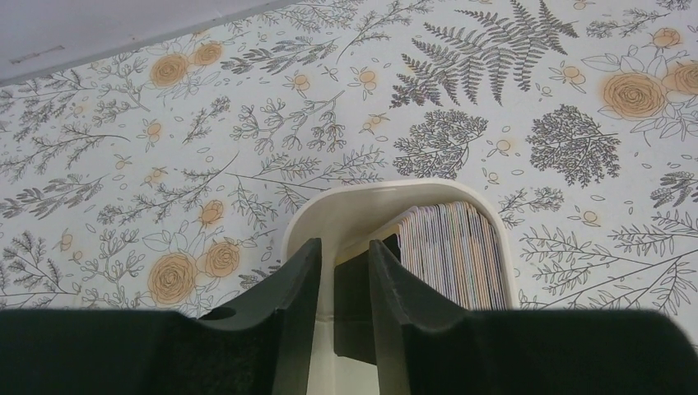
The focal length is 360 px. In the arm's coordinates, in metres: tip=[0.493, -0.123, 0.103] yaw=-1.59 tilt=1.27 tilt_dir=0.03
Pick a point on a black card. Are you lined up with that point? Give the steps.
Black card: at (352, 305)
Spot straight below the gripper: (360, 268)
Offset right in the image: about -0.007 m
Offset up in the image: about -0.019 m
Image right, in the arm's axes = (cos(yaw), sin(yaw)) = (cos(-1.59), sin(-1.59)) = (-0.019, -1.000)
Image up, in the arm's axes = (-sin(yaw), cos(yaw)) = (1.000, -0.019)
Move = offset right * image right + offset up * image up = -0.007 * (-0.019, -1.000) + (-0.019) * (1.000, -0.019) = (-0.019, 0.007) m
New position = tip + move = (0.493, -0.123) + (-0.019, 0.007) = (0.474, -0.116) m
Distance to move = sqrt((-0.019)^2 + 0.007^2) = 0.02025 m
Lined up (within 0.02 m)? 0.02025 >= 0.02, so no
